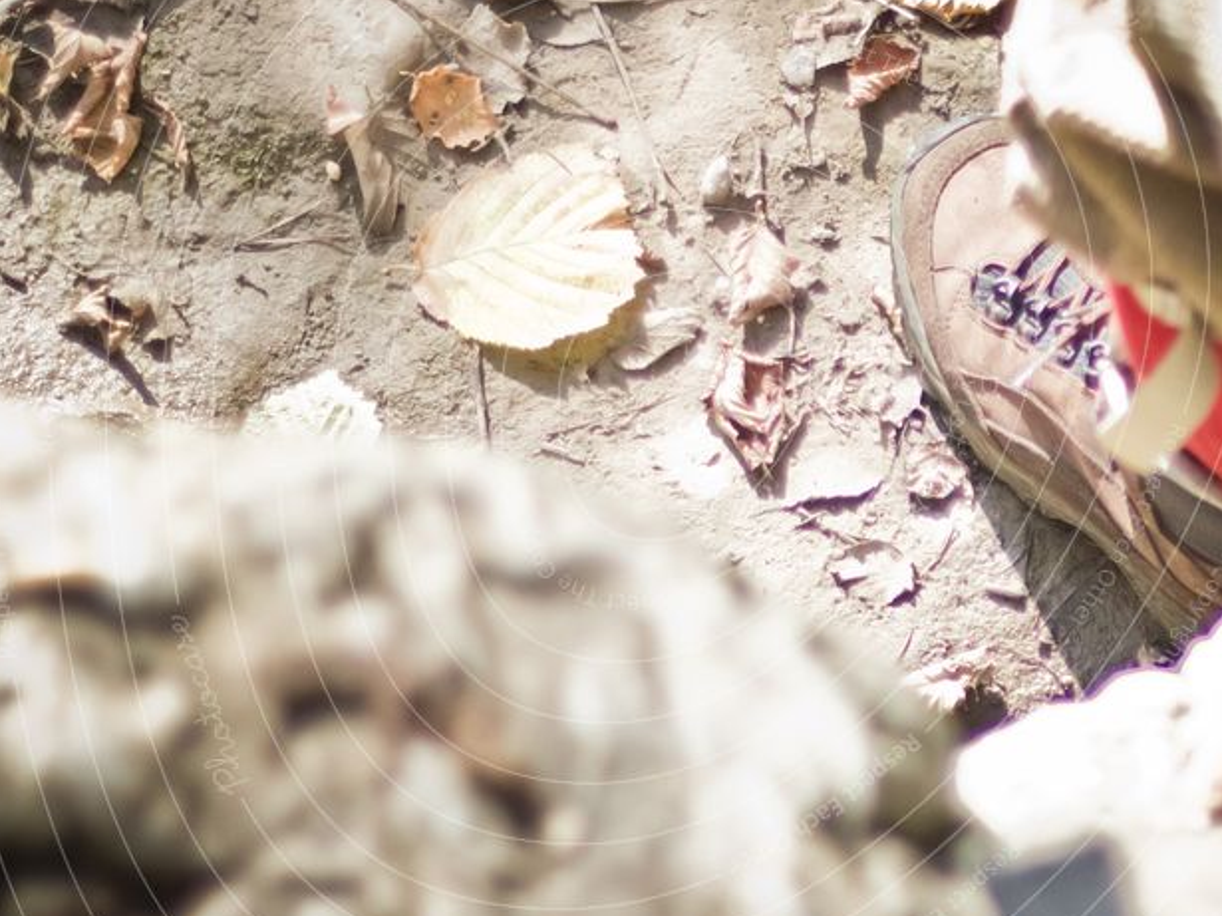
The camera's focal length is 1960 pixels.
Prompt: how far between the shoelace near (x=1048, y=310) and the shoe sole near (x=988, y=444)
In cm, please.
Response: 6.5

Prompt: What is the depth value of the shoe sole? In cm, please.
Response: 82.7

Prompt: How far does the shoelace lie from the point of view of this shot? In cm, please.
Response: 84.2

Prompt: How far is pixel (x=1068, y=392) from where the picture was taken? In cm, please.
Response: 82.6

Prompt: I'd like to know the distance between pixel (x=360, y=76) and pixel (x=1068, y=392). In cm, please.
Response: 32.2

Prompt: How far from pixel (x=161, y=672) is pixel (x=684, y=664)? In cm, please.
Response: 21.0

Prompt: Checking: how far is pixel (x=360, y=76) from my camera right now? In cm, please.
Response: 80.3

